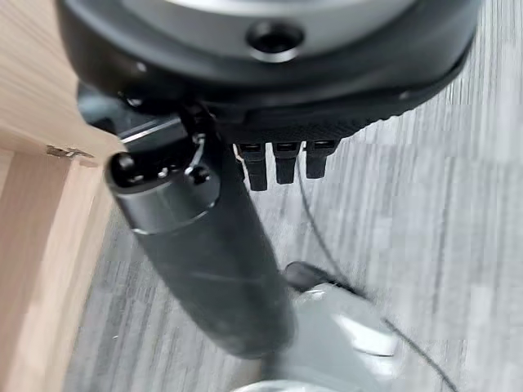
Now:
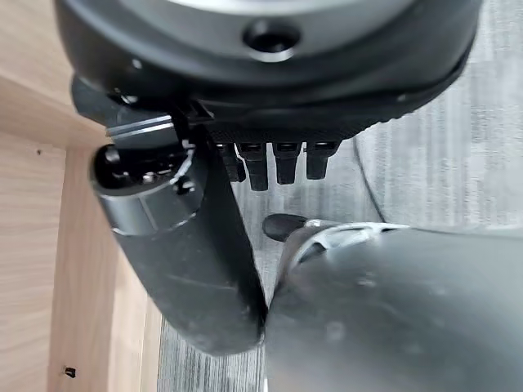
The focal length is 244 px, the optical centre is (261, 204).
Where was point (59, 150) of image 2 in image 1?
[7, 152]
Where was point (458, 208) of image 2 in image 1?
[365, 273]
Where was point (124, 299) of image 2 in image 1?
[36, 314]
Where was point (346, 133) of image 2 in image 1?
on the gripper
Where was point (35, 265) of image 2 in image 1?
out of view
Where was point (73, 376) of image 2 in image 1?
out of view
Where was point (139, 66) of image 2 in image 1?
on the gripper
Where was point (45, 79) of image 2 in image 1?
out of view
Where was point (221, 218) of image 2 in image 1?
on the gripper
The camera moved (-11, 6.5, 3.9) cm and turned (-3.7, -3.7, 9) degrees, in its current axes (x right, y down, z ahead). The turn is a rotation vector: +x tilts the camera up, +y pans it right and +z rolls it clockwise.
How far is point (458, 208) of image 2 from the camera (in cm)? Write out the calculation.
In image 1: (365, 273)
Lens distortion: small
Without the rotation = (365, 273) rotated by (3.7, 3.7, -9) degrees = (391, 240)
Parallax in x = 391 - 458 = -67 px
Pixels from centre = 391 - 261 = 130 px
Depth = (focal length * move right - pixels from centre * move ahead) / parallax = (244 * (-11) - 130 * 3.9) / (-67) = (-2684 - 507) / (-67) = -3191 / (-67) = 47.6 cm
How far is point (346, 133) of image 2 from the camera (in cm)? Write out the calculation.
In image 1: it moves with the camera, so can't triangulate
Depth ~ 7.3 cm
